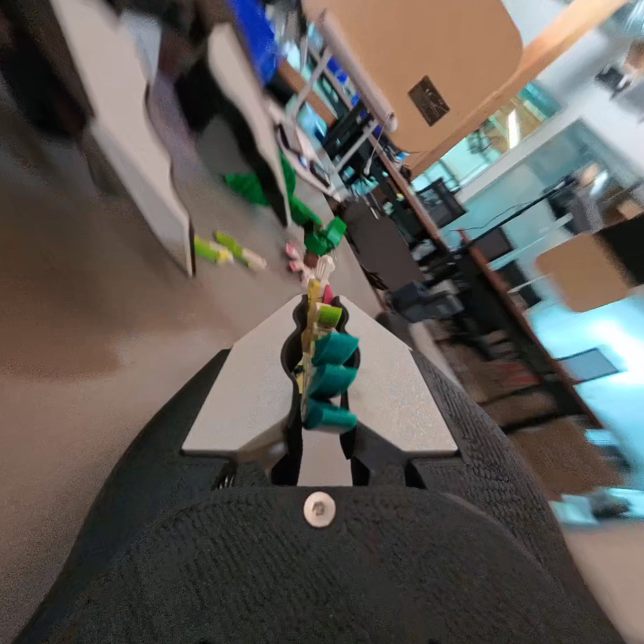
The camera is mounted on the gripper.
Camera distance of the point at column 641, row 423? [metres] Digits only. 2.60
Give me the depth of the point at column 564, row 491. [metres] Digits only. 2.90
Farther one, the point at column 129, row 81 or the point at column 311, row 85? point at column 311, row 85
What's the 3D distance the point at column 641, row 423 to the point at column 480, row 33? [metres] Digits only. 3.83
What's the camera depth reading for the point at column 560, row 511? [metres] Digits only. 2.97
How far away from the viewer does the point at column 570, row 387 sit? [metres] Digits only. 1.23
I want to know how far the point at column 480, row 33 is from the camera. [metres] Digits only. 0.43
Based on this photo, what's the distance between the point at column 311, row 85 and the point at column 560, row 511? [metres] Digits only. 4.41
